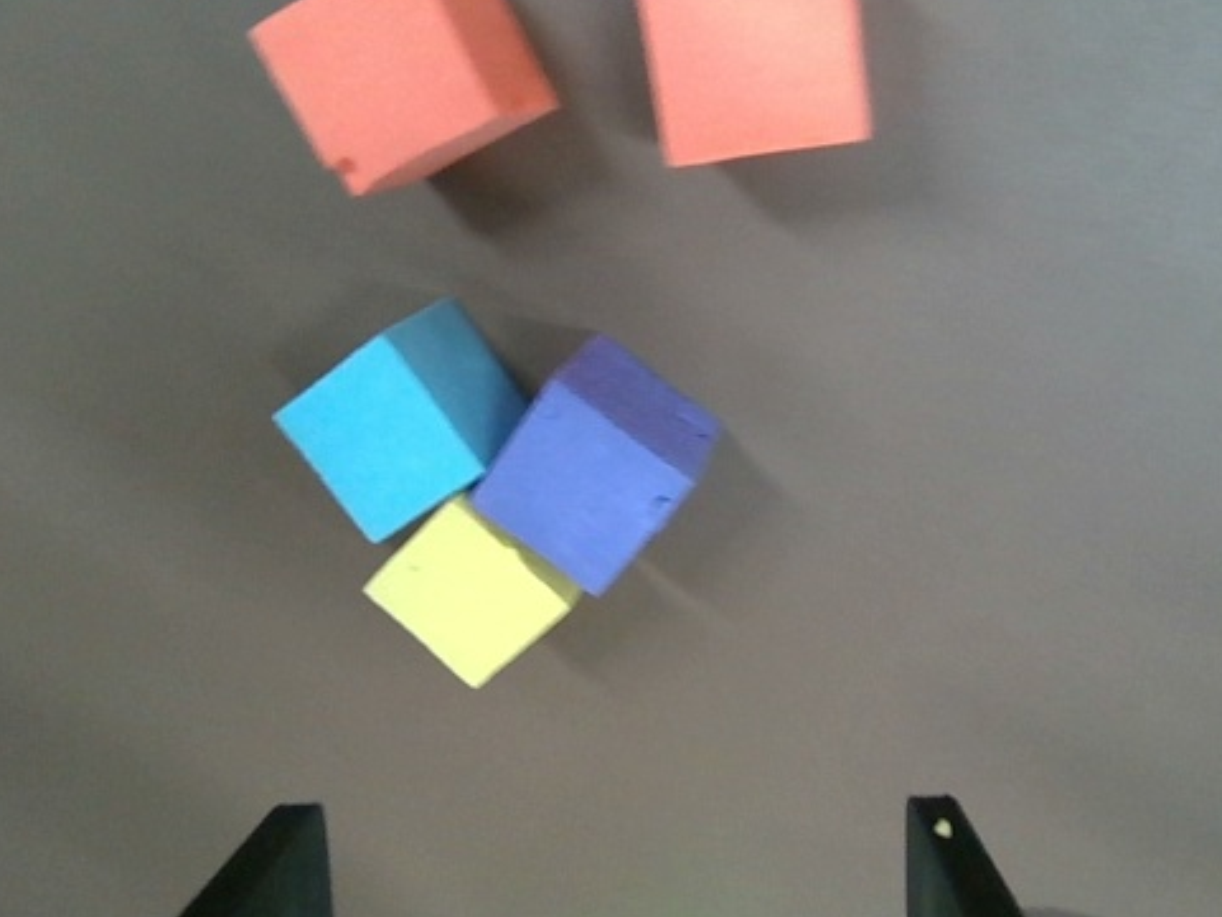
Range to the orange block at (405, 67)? 305 mm
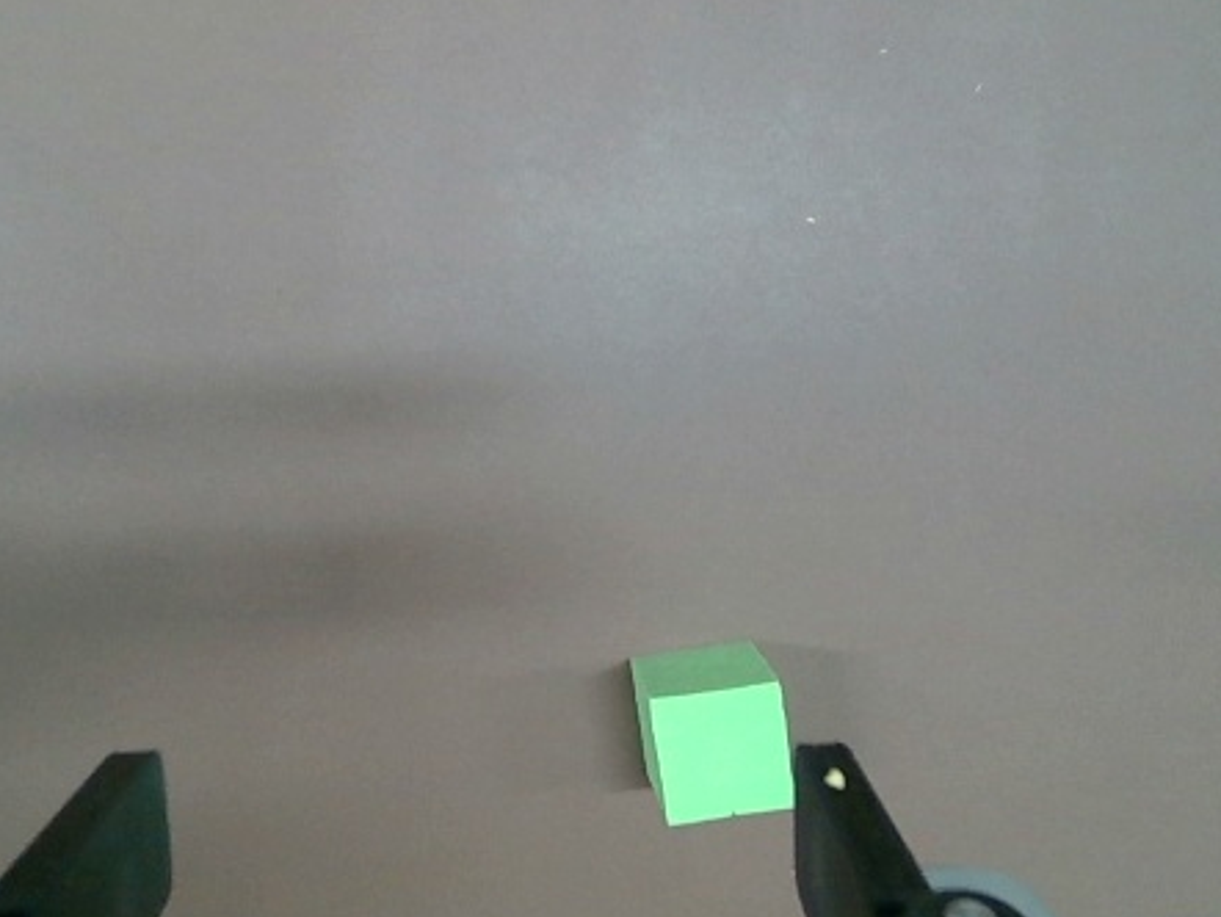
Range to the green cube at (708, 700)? 473 mm
